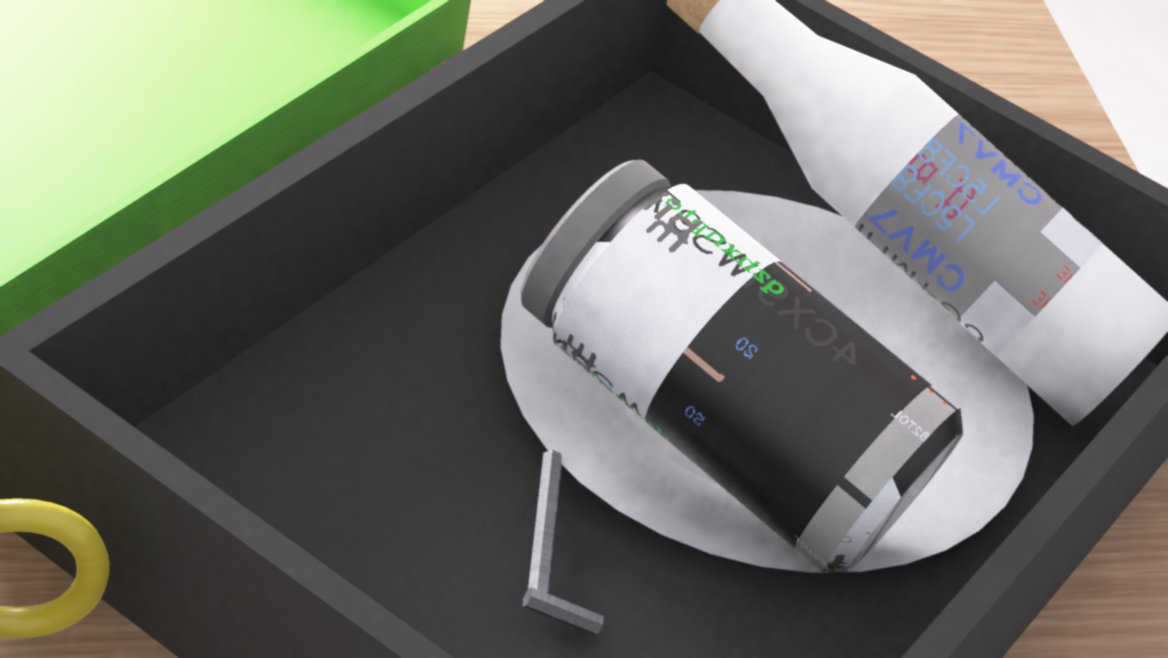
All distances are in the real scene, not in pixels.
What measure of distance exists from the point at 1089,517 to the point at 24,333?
1.224 feet

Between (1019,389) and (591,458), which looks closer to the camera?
(591,458)

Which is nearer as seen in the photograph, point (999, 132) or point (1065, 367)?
point (1065, 367)

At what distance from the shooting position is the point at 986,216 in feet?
2.817

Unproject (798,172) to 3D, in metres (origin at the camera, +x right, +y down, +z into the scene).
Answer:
(0.094, -0.069, 0.991)

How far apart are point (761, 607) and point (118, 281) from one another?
0.824 ft

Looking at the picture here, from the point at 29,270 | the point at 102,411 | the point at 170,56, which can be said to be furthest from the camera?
the point at 170,56

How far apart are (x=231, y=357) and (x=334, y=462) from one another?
0.205ft

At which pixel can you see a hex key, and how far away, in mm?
(544, 555), 776 mm

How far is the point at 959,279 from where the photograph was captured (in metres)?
0.865

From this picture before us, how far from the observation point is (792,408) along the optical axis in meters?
0.755

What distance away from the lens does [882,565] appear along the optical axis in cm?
80.4

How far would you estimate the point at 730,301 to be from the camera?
30.17 inches

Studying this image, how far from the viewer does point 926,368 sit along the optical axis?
89.8 centimetres

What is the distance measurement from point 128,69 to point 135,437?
29.6 cm

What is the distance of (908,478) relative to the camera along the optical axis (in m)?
0.750

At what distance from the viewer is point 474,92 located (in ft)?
2.930

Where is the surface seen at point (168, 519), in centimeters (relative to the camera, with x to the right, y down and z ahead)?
(-13.0, 6.0, 70.6)
